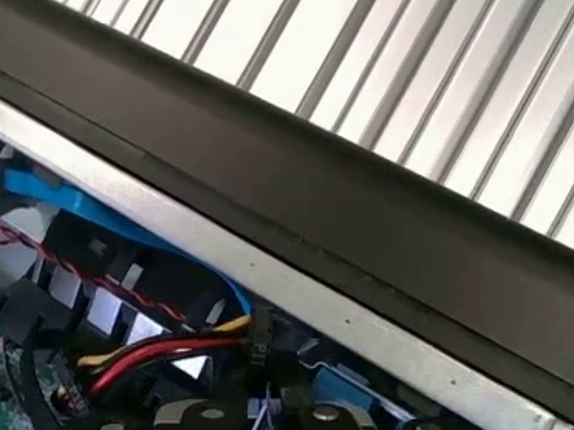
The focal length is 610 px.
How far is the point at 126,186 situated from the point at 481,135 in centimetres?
22.4

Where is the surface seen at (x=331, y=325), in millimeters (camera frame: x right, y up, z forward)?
(11, -28, 157)

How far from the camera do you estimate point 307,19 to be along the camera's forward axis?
359 mm

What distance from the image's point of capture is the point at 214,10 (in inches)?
14.51

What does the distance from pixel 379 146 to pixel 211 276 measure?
15.2 cm

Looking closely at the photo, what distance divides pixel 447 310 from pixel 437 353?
0.011m

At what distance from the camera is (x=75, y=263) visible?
0.244 m

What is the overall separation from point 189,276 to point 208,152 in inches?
3.01

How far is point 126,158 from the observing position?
17.3cm

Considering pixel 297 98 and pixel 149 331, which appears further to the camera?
pixel 297 98

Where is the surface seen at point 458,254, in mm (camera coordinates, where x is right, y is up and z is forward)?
(41, -10, 155)

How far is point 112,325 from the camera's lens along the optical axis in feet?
0.796

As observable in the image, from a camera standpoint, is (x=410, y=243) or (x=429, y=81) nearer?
(x=410, y=243)

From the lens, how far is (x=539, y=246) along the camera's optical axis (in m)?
0.157

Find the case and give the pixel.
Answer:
[226,160]

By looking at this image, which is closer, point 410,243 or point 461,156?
point 410,243

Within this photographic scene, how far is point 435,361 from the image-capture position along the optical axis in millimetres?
153

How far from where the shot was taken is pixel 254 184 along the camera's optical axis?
6.47 inches
